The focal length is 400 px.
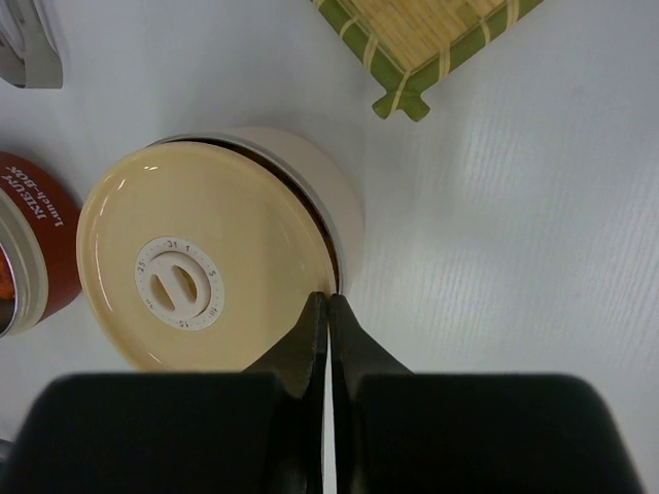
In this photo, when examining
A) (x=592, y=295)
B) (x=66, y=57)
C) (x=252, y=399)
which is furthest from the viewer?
(x=66, y=57)

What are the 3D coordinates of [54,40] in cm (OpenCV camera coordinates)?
(-15.6, -11.8, 22.2)

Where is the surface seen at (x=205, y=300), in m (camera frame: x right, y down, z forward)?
(-0.053, 0.020, 0.166)

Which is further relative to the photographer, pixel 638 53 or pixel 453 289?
pixel 453 289

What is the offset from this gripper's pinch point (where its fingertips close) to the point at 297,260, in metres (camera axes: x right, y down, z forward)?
(-0.012, -0.016, -0.001)

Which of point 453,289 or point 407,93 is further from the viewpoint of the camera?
point 453,289

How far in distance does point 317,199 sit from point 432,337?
0.398ft

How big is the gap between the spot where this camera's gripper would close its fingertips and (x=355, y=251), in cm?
6.5

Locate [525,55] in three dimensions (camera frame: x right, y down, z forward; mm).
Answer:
(83, -85, 172)

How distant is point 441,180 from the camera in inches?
7.85

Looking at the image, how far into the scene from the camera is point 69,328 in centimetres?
30.1

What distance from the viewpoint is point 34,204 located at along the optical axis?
0.754 feet

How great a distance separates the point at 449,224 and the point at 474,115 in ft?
0.176

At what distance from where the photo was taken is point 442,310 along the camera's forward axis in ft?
0.733

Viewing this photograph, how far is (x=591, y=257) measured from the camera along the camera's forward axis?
195mm

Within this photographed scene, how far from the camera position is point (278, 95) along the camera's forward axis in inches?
8.01

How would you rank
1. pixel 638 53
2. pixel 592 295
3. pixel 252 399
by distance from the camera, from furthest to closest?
pixel 592 295 > pixel 638 53 > pixel 252 399

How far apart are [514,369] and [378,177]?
0.133 meters

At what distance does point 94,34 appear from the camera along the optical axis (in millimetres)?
216

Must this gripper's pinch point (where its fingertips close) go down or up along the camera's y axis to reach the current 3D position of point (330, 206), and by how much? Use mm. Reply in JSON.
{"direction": "up", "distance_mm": 39}

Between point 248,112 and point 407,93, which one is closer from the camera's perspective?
point 407,93

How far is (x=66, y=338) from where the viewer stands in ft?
1.003

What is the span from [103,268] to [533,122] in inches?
7.94

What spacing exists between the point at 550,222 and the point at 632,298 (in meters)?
0.057

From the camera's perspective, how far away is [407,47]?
169 millimetres

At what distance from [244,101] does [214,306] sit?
4.29 inches

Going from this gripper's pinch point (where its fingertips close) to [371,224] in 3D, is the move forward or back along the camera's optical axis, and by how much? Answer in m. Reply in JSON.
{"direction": "forward", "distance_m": 0.066}
